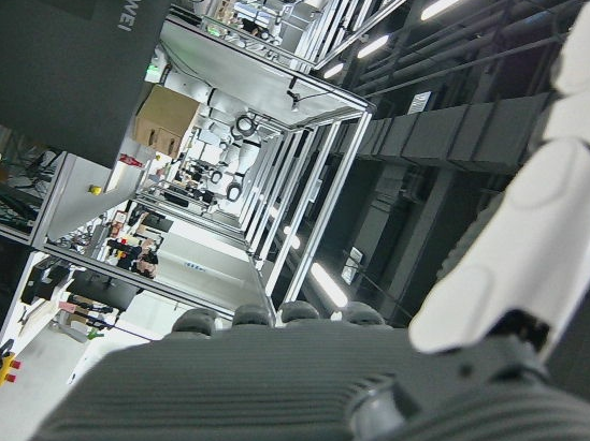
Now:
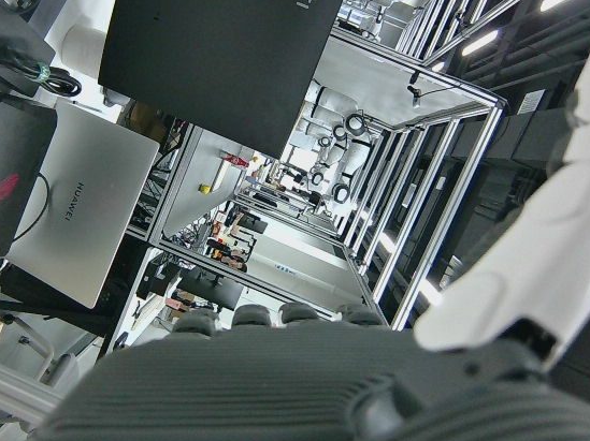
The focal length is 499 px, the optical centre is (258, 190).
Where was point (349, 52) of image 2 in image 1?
[234, 56]
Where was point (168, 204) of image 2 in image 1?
[52, 206]
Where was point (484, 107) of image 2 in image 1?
[357, 111]
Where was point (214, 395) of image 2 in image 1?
on the gripper
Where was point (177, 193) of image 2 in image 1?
[62, 195]
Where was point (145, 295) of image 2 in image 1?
[30, 300]
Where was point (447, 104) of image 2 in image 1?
[329, 107]
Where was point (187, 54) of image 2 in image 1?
[17, 69]
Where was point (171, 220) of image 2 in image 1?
[57, 223]
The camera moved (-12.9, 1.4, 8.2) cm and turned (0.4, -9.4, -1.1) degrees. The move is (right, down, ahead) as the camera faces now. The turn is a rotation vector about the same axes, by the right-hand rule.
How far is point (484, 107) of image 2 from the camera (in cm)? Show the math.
Same point in image 1: (357, 111)
Lens distortion: small
With the camera's turn undone = (357, 111) rotated by (-0.4, 9.4, 1.1) degrees = (447, 114)
Disparity in x = 447 − 484 = -37 px
Pixels from centre = 447 − 258 = 189 px
Depth = (focal length × move right − pixels from centre × move ahead) / disparity = (499 × (-12.9) − 189 × 8.2) / (-37) = (-6437.1 − 1549.8) / (-37) = -7986.9 / (-37) = 215.9 cm
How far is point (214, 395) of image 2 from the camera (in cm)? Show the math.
Same point in image 1: it moves with the camera, so can't triangulate
Depth by eye ≈ 9.9 cm
